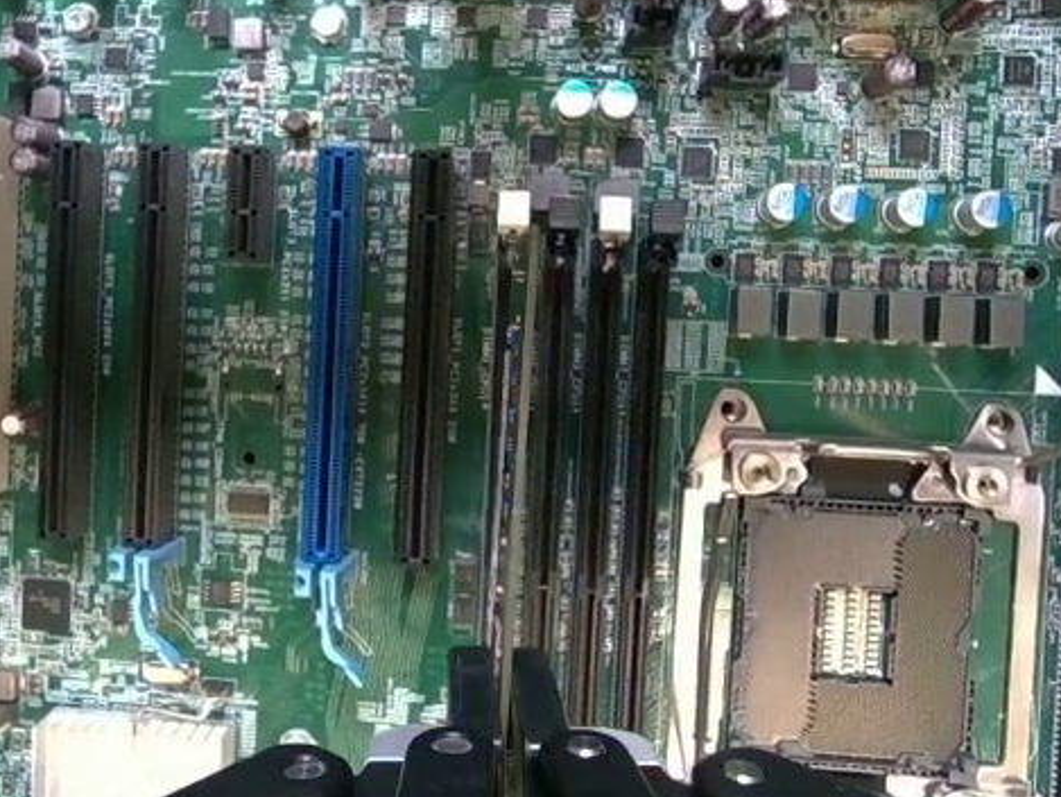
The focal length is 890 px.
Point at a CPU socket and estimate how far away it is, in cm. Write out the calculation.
Pixel: (860, 612)
Edges: (675, 606), (1037, 625)
Apparent span = √((1037 - 675)² + (625 - 606)²) = 362 px
Actual span ≈ 7.7 cm
Depth = focal length × actual span / apparent span = 890 × 7.7 / 362 = 18.9 cm
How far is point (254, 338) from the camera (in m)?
0.20
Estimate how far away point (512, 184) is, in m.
0.20
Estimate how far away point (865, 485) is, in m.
0.19
